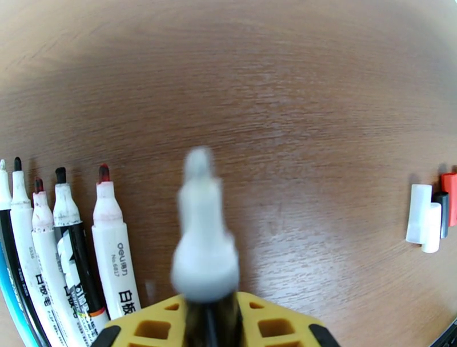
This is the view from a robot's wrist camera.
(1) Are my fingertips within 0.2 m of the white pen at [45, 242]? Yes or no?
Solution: Yes
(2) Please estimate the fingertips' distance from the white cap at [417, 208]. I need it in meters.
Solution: The white cap at [417, 208] lies roughly 0.125 m from the fingertips.
